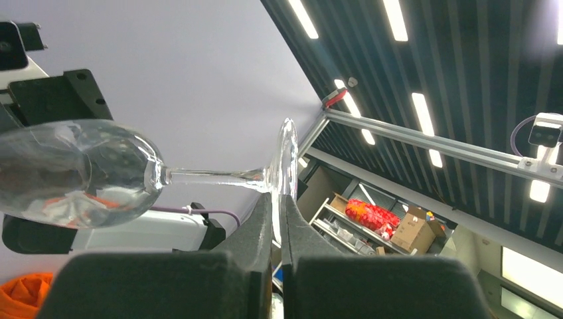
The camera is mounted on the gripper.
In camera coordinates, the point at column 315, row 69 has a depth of 363.3 centimeters.
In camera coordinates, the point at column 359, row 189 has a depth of 541.1 centimeters.
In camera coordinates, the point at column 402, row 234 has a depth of 417.7 centimeters.
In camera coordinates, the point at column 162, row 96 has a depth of 69.5 centimeters.
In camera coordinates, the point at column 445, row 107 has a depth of 266.9 centimeters.
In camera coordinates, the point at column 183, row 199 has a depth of 81.6 centimeters.
